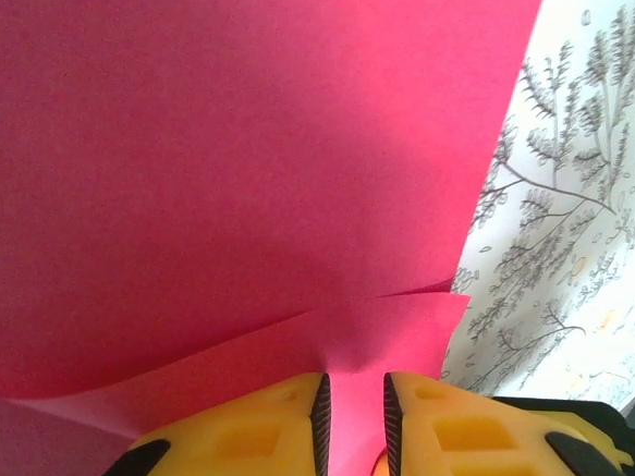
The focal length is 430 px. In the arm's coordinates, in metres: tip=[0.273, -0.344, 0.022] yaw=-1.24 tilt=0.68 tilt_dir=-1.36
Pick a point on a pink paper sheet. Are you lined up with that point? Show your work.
Pink paper sheet: pixel (237, 153)
Where the gripper would land if lowered straight down: (346, 379)
Offset right in the picture ≈ -0.017 m
Offset up in the picture ≈ 0.058 m
Picture right, in the arm's axes = (cos(yaw), sin(yaw)) = (cos(-1.24), sin(-1.24)) = (0.325, -0.946)
Picture up, in the arm's axes = (-sin(yaw), cos(yaw)) = (0.946, 0.325)
Move = offset right * picture right + offset up * picture up = -0.017 * (0.325, -0.946) + 0.058 * (0.946, 0.325) = (0.049, 0.035) m
Target = tip + move = (0.273, -0.344) + (0.049, 0.035) = (0.322, -0.309) m
Distance to move = sqrt(0.049^2 + 0.035^2) = 0.060 m
Lined up (within 0.02 m)? 0.060 >= 0.02, so no
